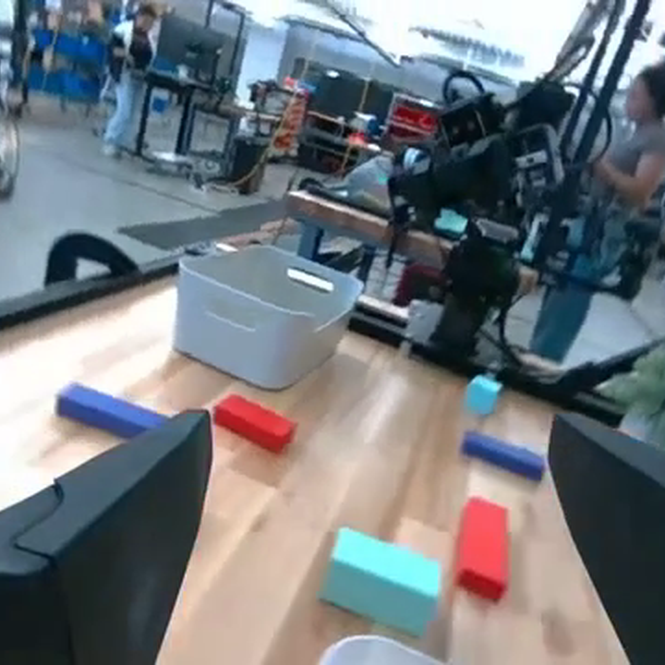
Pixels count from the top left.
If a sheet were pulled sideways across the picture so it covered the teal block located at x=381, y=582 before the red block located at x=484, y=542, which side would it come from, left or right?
Left
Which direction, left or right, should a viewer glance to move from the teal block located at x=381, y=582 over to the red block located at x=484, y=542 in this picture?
Right
